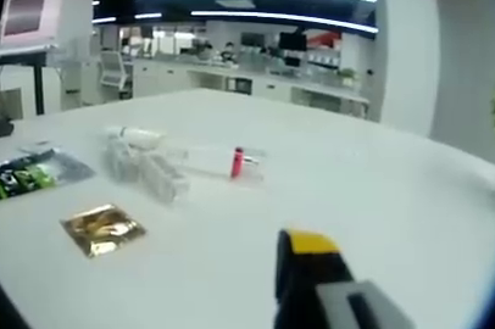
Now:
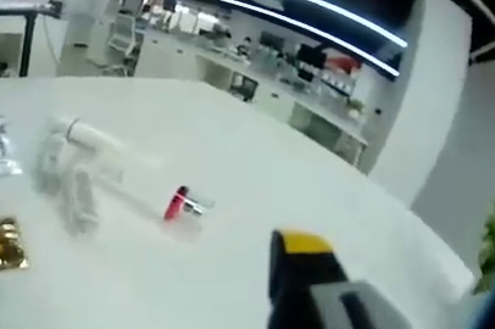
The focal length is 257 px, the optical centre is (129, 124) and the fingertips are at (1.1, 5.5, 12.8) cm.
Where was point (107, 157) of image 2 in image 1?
[167, 145]
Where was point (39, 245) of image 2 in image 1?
[144, 217]
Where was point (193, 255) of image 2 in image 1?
[264, 199]
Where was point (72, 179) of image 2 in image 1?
[150, 163]
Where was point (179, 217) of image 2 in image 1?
[242, 172]
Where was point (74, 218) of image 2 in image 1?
[167, 188]
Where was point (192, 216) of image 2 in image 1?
[252, 168]
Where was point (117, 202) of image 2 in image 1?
[190, 174]
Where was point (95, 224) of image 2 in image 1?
[186, 187]
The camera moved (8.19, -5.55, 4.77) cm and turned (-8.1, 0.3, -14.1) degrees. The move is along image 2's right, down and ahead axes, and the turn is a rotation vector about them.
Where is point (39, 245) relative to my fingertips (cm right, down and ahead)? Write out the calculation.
In image 1: (144, 217)
Lens distortion: too large to triangulate
Depth: about 21.6 cm
Right of the camera: about -8.6 cm
Down from the camera: about 11.6 cm
From the fingertips = (right, down, depth) - fingertips = (-8.6, 11.6, 21.6) - (1.1, 5.5, 12.8) = (-9.7, 6.1, 8.8) cm
Between the fingers? no
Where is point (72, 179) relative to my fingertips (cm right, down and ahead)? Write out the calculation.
In image 1: (150, 163)
Lens distortion: small
With the camera's turn undone = (150, 163) rotated by (8.1, -0.3, 14.1) degrees = (143, 130)
Shift in x = 143 - 72 = 71 px
Pixels from centre = 143 - 129 = 14 px
Depth = (focal length * move right - pixels from centre * move ahead) / shift = (257 * 8.19 - 14 * 4.77) / 71 = (2104.83 - 66.78) / 71 = 2038.05 / 71 = 28.7 cm
Right of the camera: about -6.6 cm
Down from the camera: about 6.4 cm
From the fingertips = (right, down, depth) - fingertips = (-6.6, 6.4, 28.7) - (1.1, 5.5, 12.8) = (-7.7, 0.9, 15.9) cm
Between the fingers? no
